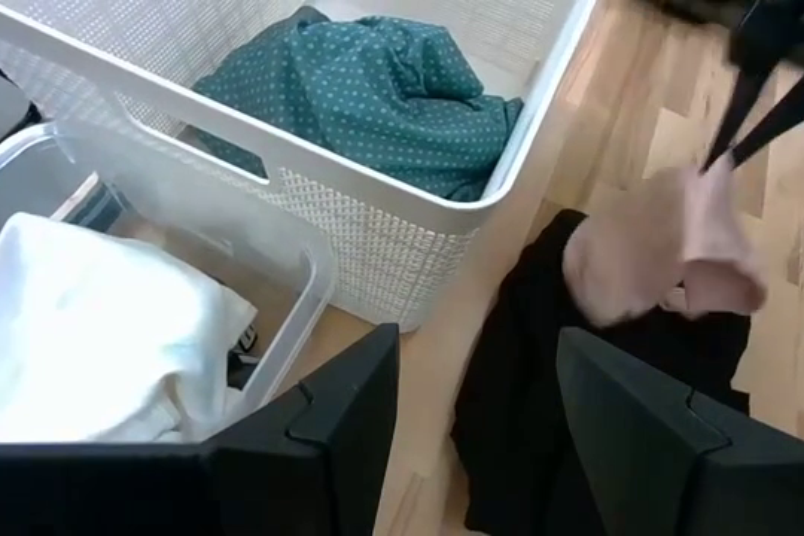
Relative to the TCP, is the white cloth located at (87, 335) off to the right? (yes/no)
No
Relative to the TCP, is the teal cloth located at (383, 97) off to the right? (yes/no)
No
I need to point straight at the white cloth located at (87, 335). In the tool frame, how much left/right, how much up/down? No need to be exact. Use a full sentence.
It's 17 centimeters left and 4 centimeters down in the gripper's frame.
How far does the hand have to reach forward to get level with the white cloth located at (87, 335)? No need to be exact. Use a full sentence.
The axial distance from the jaws to the white cloth located at (87, 335) is 9 centimeters.
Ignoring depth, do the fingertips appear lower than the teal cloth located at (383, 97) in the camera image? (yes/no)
Yes.
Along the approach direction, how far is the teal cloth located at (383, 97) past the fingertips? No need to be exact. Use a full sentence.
The forward offset of the teal cloth located at (383, 97) from the gripper's fingertips along the tool axis is 27 centimeters.
